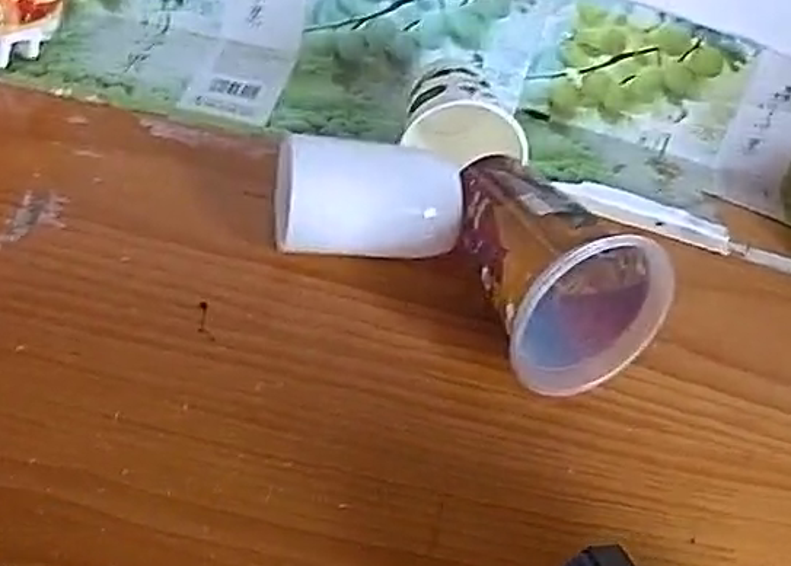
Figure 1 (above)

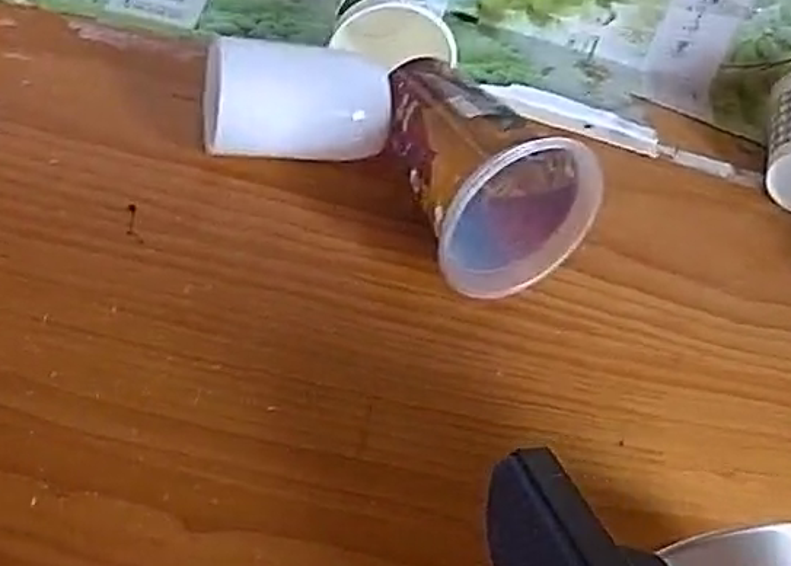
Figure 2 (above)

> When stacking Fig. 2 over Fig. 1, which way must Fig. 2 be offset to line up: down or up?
down
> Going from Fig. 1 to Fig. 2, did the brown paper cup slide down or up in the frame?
up
